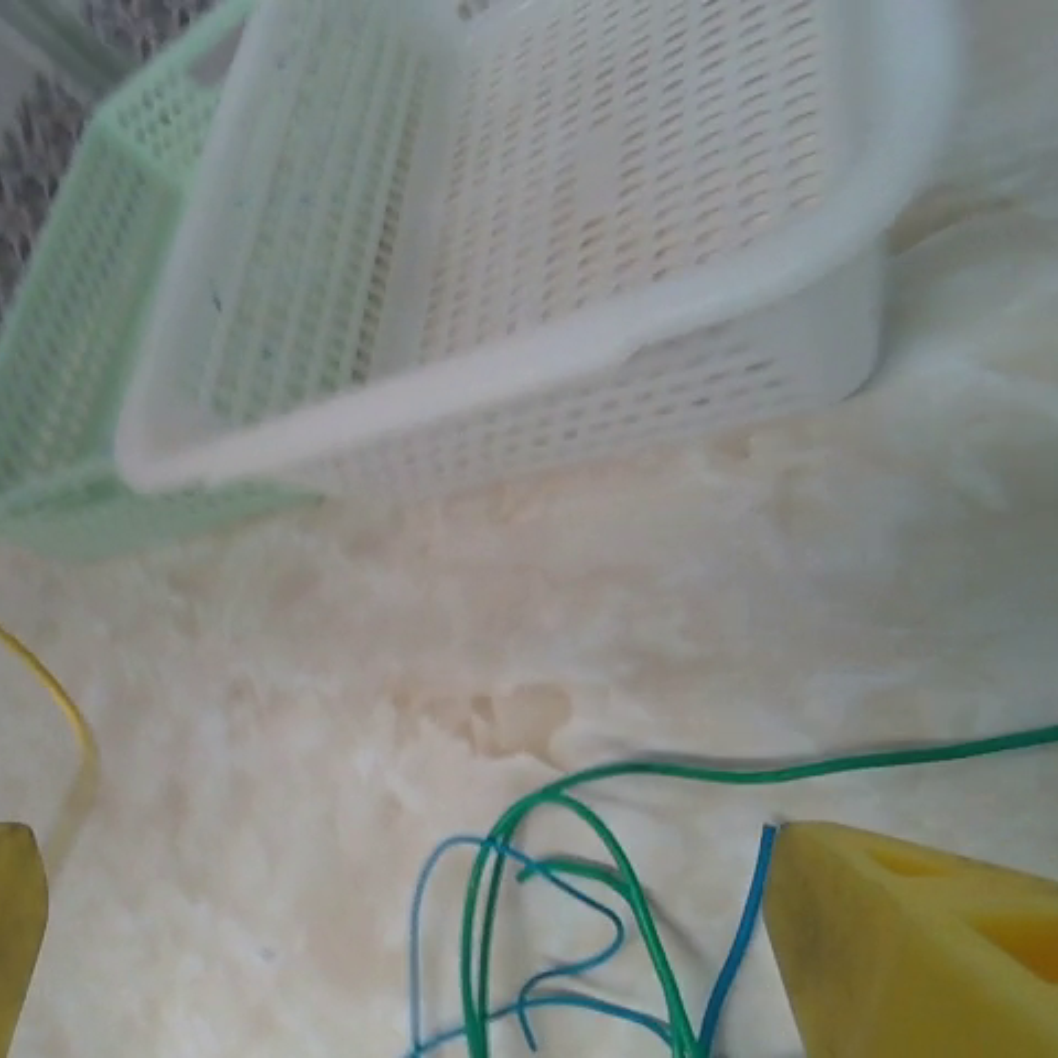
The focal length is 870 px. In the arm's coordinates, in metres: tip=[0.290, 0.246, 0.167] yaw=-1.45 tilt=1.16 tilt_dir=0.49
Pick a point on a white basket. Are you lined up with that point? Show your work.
White basket: pixel (516, 236)
Going straight down, the gripper lands at: (851, 980)
Gap right in the picture ≈ -0.052 m
Gap up in the picture ≈ 0.287 m
Picture right, in the arm's axes = (cos(yaw), sin(yaw)) = (cos(-1.45), sin(-1.45)) = (0.121, -0.993)
Picture up, in the arm's axes = (-sin(yaw), cos(yaw)) = (0.993, 0.121)
Move = gap right × picture right + gap up × picture up = -0.052 × (0.121, -0.993) + 0.287 × (0.993, 0.121) = (0.279, 0.086) m
Goal = tip + move = (0.290, 0.246) + (0.279, 0.086) = (0.569, 0.332) m
Distance to move = √(0.279² + 0.086²) = 0.292 m
Lined up (within 0.02 m)? 0.292 ≥ 0.02, so no
